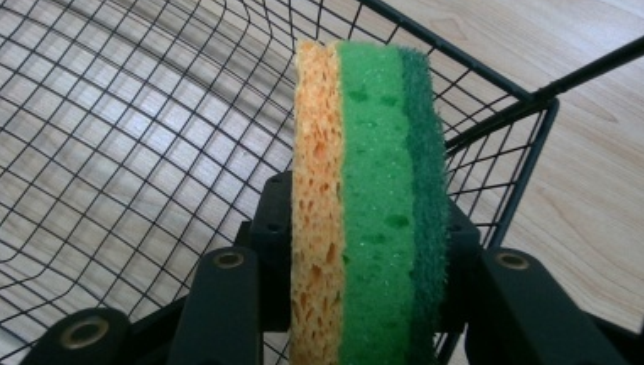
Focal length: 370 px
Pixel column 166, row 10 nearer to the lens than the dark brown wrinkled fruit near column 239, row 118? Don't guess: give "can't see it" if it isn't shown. can't see it
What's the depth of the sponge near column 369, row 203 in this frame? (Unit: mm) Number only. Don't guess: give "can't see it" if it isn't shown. 61
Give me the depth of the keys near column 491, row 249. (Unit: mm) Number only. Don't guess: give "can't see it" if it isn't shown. can't see it
